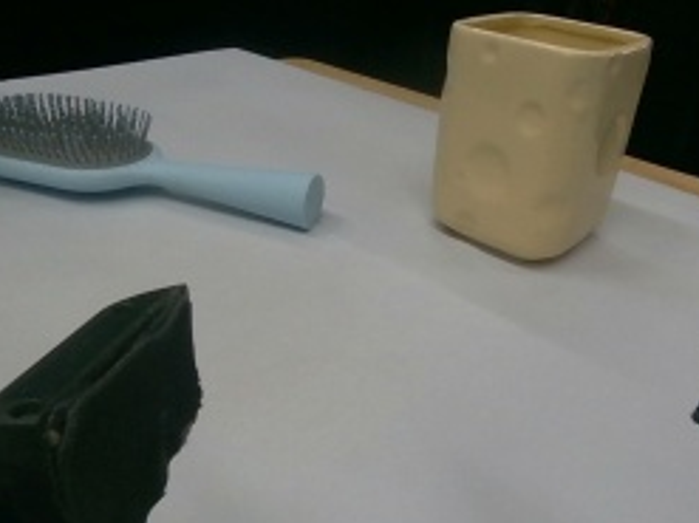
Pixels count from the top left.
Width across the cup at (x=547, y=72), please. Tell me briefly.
Measured across, the cup at (x=547, y=72) comes to 9.8 cm.
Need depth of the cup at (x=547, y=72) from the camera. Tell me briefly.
Relative to the camera, the cup at (x=547, y=72) sits at a depth of 27.4 cm.
